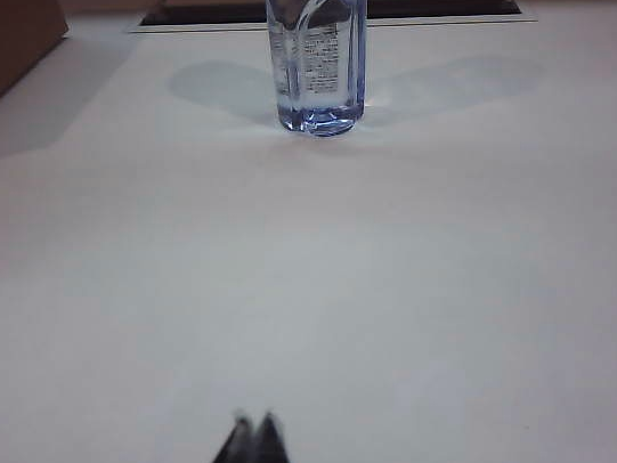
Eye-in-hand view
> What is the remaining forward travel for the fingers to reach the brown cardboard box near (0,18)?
0.375 meters
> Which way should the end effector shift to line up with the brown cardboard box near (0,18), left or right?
left
